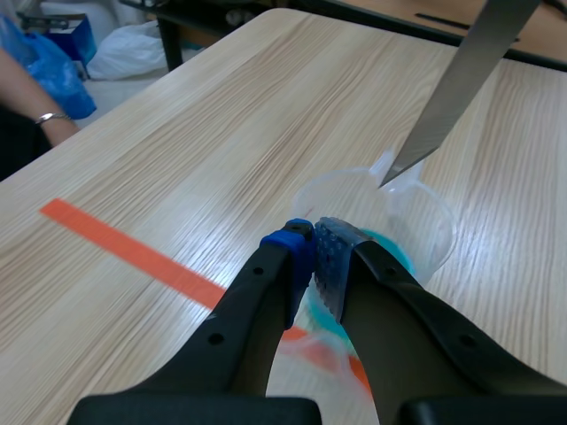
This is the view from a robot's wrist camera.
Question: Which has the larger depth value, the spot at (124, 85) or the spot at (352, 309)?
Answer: the spot at (124, 85)

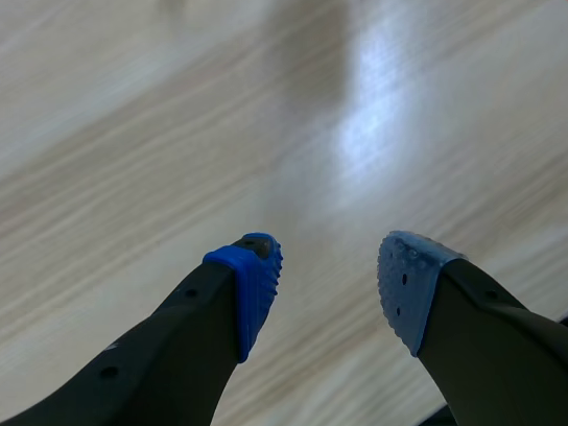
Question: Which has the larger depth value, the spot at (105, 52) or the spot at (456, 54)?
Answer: the spot at (105, 52)

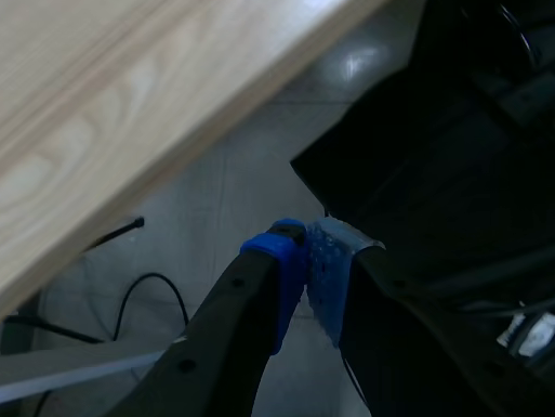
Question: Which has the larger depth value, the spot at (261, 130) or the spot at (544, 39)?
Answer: the spot at (261, 130)

